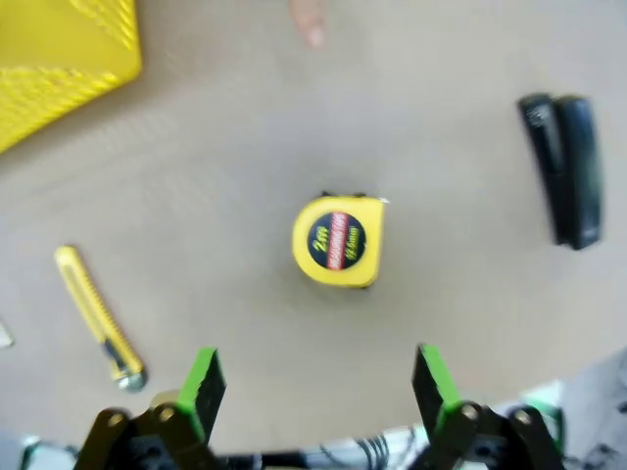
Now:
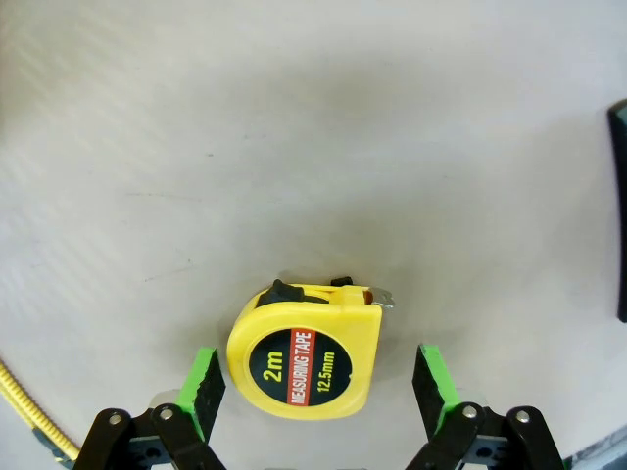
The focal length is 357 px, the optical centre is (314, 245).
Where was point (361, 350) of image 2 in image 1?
[371, 226]
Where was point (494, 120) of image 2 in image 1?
[441, 108]
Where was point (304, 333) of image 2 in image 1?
[340, 215]
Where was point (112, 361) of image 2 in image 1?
[200, 263]
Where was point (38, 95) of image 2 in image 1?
[178, 83]
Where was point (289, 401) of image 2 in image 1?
[329, 266]
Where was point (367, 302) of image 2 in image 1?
[375, 199]
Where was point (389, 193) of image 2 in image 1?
[384, 146]
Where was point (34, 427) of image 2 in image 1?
[105, 341]
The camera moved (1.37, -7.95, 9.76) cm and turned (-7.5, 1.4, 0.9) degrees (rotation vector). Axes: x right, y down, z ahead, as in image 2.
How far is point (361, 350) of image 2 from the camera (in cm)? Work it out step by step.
In image 1: (371, 226)
Lens distortion: small
Without the rotation = (371, 226) rotated by (7.5, -1.4, -0.9) degrees = (362, 178)
Disparity in y = 178 − 350 = -172 px
Pixels from centre = 178 − 245 = -67 px
Depth = (focal length × move down − pixels from centre × move ahead) ÷ disparity = (357 × (-7.95) − (-67) × 9.76) ÷ (-172) = (-2838.15 − (-653.92)) ÷ (-172) = -2184.23 ÷ (-172) = 12.7 cm
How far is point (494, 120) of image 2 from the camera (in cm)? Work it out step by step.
In image 1: (441, 108)
Lens distortion: too large to triangulate
Depth ≈ 11.8 cm
